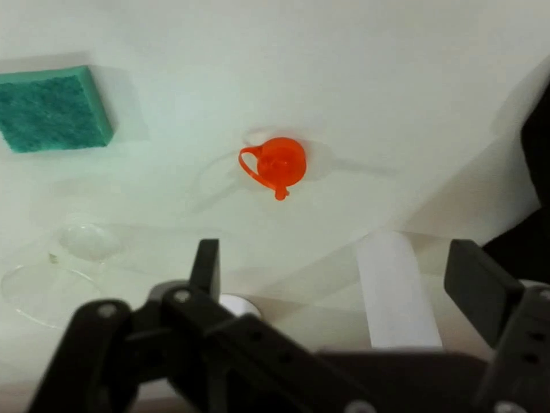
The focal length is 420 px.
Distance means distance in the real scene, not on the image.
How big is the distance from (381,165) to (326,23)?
0.13 m

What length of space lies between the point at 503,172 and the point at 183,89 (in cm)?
27.7

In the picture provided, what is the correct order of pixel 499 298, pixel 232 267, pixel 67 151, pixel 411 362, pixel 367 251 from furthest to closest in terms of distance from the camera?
1. pixel 232 267
2. pixel 367 251
3. pixel 67 151
4. pixel 499 298
5. pixel 411 362

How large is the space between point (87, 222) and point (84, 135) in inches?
4.54

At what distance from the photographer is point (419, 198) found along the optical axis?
0.39 meters

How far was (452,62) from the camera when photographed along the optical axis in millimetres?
310

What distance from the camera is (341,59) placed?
30.8 centimetres

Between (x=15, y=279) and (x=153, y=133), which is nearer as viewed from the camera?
(x=153, y=133)

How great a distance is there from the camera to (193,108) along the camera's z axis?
1.083ft

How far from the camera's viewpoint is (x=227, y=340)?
0.294 feet

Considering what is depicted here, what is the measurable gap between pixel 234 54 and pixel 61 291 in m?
0.35

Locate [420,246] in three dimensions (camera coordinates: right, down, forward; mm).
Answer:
(143, 39, 423)

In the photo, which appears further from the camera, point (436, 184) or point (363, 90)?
point (436, 184)

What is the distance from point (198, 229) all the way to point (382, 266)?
17.7 centimetres

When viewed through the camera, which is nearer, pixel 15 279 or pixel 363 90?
pixel 363 90

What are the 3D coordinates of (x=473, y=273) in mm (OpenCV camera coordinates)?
(66, 22, 145)

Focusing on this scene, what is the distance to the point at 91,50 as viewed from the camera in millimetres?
301

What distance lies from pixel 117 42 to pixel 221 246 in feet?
0.70

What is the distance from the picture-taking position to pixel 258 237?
1.374ft

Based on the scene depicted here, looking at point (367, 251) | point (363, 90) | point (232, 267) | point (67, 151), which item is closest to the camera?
point (363, 90)

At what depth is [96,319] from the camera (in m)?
0.10

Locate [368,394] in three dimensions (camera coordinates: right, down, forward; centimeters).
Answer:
(1.6, 3.3, 7.4)

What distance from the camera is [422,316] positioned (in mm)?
348
